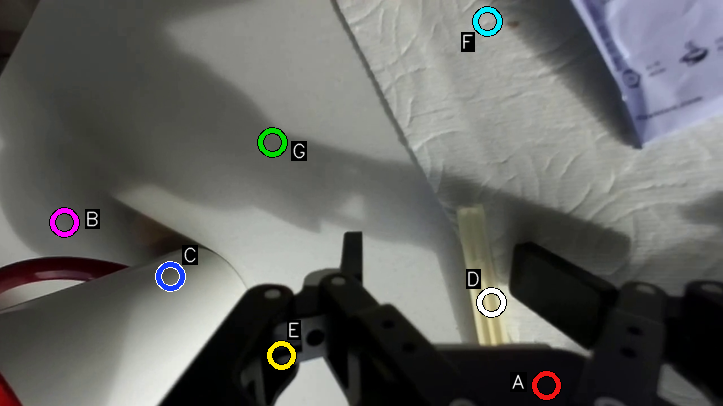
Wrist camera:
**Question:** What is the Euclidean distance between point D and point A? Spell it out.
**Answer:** nine centimetres

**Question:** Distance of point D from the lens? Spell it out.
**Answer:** seventeen centimetres

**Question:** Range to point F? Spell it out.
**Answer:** fourteen centimetres

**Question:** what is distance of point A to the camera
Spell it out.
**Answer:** eight centimetres

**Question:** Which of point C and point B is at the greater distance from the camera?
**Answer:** point B

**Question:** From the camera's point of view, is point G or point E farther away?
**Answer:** point G

